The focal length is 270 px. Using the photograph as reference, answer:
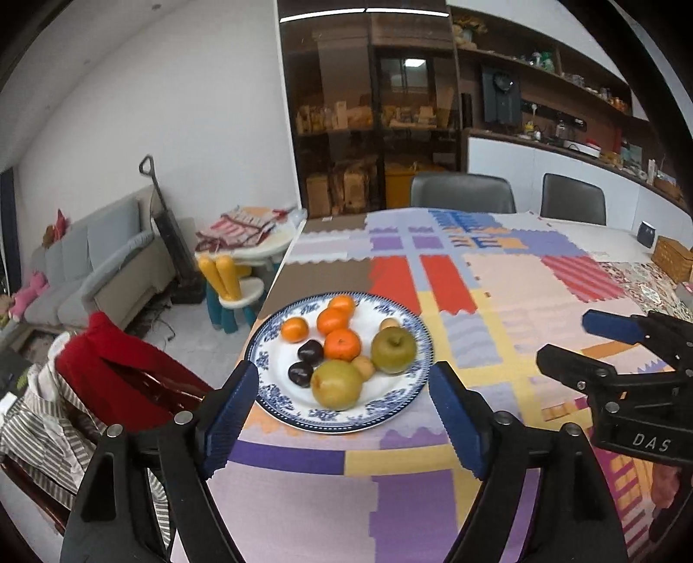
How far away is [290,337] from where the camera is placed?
1.023 feet

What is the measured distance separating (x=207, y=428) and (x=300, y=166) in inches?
52.51

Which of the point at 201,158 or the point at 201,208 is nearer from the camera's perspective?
the point at 201,158

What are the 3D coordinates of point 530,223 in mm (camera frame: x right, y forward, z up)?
(545, 618, 208)

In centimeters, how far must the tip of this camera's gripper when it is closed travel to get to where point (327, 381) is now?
10.1

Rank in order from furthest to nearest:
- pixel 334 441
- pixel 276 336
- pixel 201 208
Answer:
pixel 201 208
pixel 276 336
pixel 334 441

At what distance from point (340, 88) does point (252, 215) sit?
866 mm

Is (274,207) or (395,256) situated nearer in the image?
(395,256)

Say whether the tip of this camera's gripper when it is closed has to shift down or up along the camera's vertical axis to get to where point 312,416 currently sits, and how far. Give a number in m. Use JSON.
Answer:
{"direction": "down", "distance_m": 0.077}

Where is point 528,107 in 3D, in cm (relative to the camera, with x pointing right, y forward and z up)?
(116.9, 105.8, 118.5)

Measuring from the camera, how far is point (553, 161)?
0.926 meters

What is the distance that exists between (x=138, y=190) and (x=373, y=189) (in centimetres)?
176.3

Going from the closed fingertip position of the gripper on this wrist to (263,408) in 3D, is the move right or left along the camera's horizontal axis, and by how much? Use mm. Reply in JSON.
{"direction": "left", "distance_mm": 76}

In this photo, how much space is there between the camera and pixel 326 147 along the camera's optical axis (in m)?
1.225

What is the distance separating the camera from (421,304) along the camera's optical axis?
36.9cm

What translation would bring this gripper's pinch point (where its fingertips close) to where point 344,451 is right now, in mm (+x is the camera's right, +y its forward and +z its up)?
(1, 77, -105)

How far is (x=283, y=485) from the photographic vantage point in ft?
0.595

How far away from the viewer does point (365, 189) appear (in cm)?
133.3

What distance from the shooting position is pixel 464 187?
704mm

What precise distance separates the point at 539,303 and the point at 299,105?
1.340m

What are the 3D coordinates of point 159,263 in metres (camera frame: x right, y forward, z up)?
(-1.373, 1.631, 0.235)

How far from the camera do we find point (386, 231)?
59.4 centimetres

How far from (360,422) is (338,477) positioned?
54 millimetres

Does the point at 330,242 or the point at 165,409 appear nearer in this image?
the point at 165,409

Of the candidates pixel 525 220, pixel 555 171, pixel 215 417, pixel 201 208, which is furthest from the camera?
pixel 201 208

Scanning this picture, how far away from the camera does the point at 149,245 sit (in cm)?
148.7

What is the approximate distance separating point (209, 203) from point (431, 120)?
1.478m
